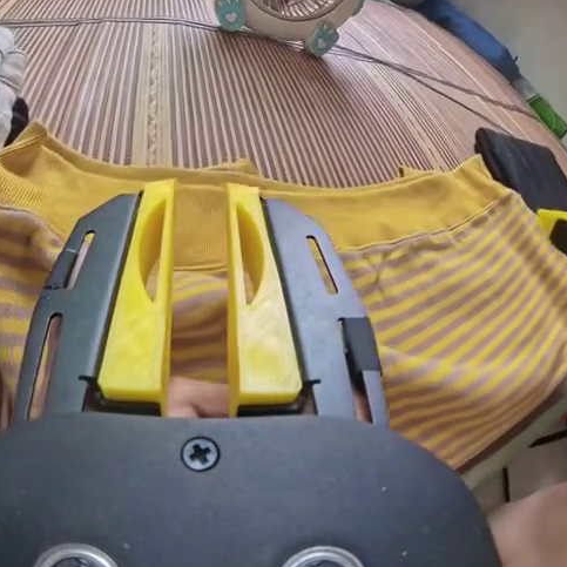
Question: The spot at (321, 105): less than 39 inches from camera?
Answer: Yes.

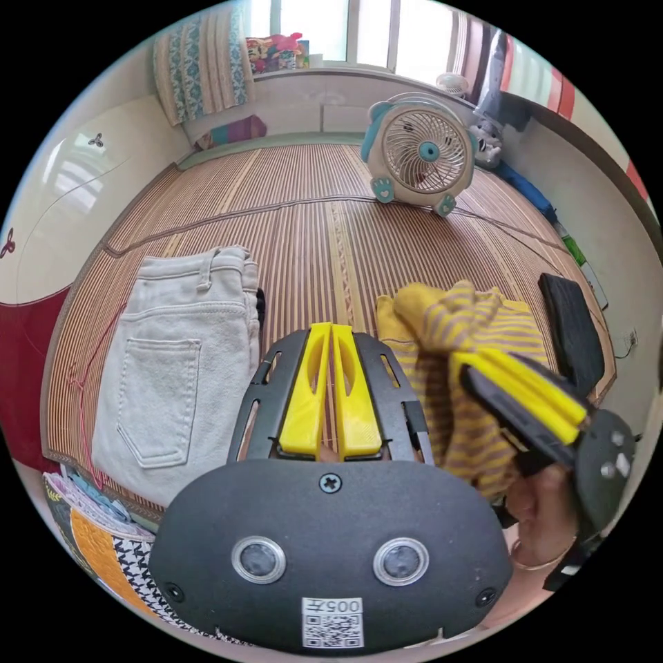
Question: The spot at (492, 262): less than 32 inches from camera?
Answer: Yes.

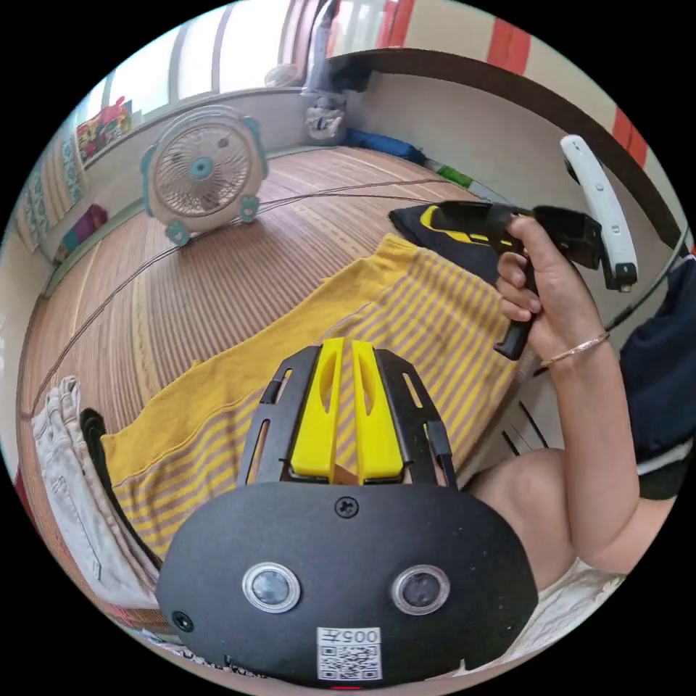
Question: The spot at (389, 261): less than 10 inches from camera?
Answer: No.

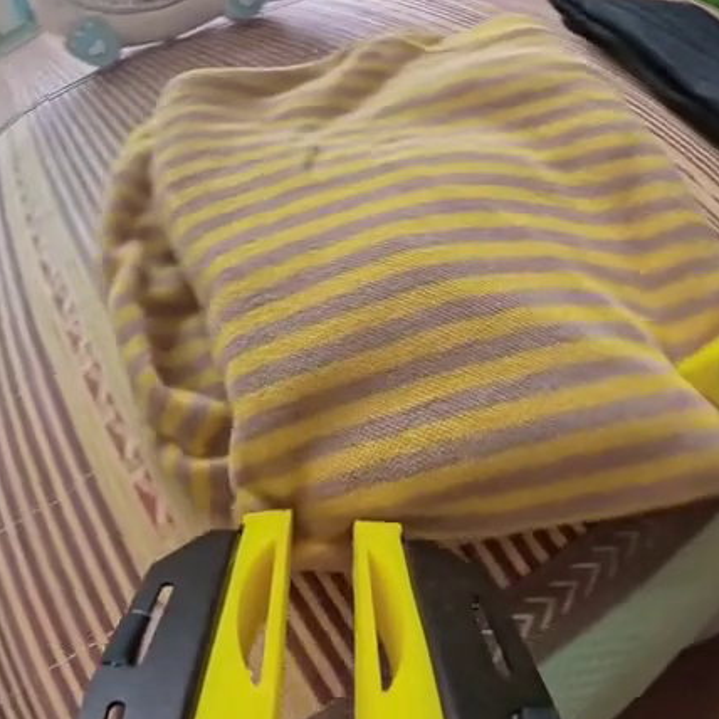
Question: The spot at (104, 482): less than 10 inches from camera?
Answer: Yes.

